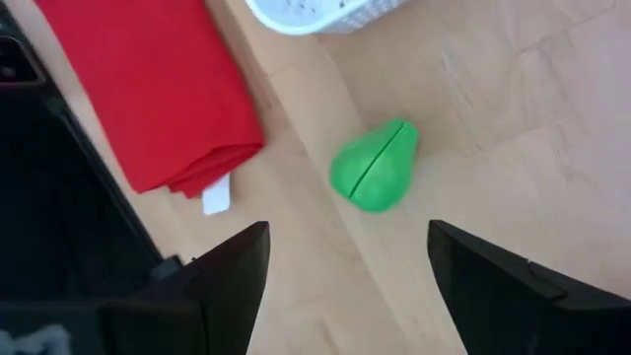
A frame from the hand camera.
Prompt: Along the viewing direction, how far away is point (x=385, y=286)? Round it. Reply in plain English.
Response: 25 cm.

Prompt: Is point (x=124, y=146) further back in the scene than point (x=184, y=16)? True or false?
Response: True.

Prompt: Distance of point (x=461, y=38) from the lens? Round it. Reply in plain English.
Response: It's 19 cm away.

